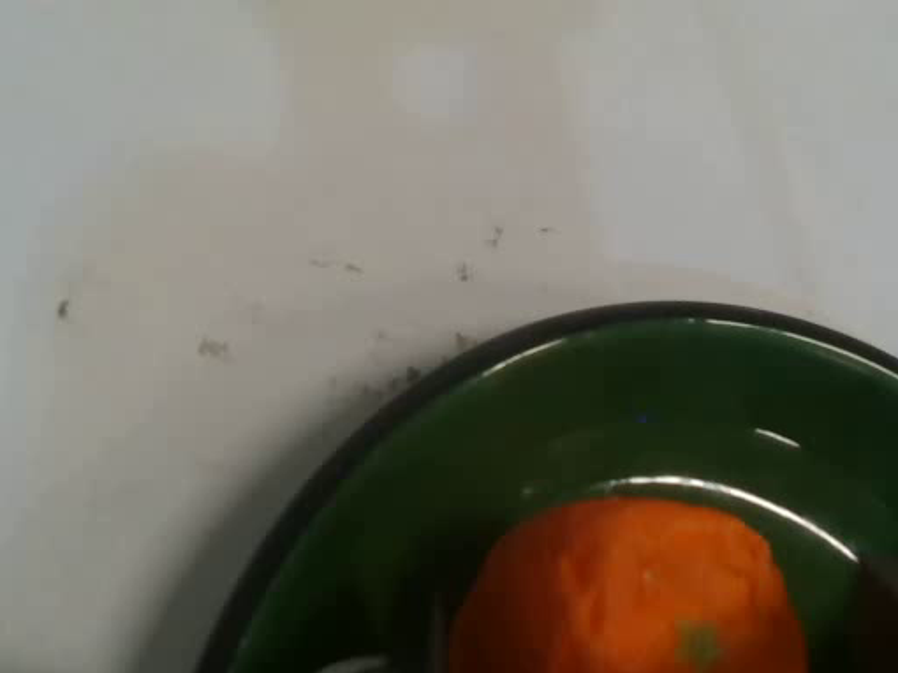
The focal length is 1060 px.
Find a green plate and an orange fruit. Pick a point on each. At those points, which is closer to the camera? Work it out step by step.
Green plate: pixel (772, 418), depth: about 23.9 cm
Orange fruit: pixel (627, 629), depth: about 17.1 cm
Depths: 17.1 < 23.9
Answer: orange fruit
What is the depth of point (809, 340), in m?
0.228
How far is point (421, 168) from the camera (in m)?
0.247
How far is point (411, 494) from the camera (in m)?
0.210
